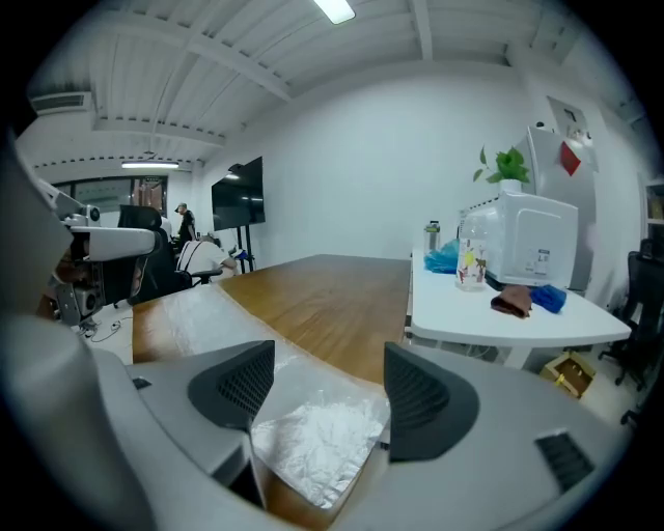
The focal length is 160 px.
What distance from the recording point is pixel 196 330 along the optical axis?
0.223 m

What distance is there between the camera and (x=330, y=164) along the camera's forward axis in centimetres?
136.2

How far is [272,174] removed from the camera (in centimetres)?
173.1

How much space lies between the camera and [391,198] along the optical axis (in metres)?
1.179

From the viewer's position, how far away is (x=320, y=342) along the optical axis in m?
0.210

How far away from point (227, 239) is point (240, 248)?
840 mm

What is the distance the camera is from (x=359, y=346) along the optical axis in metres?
0.198

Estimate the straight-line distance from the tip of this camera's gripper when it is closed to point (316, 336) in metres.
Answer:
0.133

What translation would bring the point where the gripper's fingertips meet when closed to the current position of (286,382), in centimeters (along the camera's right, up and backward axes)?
(-4.3, -8.1, -3.9)

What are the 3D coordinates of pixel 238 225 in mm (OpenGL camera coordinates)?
(-1096, 436, -1655)

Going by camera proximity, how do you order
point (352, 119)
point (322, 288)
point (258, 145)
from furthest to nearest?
1. point (258, 145)
2. point (352, 119)
3. point (322, 288)

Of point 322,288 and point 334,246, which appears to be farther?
point 334,246

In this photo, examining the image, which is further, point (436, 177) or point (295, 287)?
point (436, 177)

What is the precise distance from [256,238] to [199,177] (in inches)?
106.68

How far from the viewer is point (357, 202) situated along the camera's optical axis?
132.2 centimetres

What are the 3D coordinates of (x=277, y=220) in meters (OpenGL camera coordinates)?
(-0.656, 0.516, -1.814)

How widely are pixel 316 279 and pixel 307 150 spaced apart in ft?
5.141

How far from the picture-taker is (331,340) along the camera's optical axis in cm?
21.4

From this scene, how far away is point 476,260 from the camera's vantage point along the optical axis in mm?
271

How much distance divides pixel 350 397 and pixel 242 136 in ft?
10.389

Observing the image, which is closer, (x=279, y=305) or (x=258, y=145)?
(x=279, y=305)

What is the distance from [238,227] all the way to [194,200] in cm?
246.7

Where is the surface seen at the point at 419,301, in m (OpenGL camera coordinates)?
(0.169, -0.074, -0.270)

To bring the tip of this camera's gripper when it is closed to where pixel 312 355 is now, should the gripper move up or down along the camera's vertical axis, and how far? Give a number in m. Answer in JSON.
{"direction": "down", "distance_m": 0.068}

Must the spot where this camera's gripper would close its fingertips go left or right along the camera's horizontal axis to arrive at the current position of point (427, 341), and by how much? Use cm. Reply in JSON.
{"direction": "right", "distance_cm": 14.9}

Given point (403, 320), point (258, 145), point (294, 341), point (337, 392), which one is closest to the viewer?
point (337, 392)

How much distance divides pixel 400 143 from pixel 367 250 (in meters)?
0.961
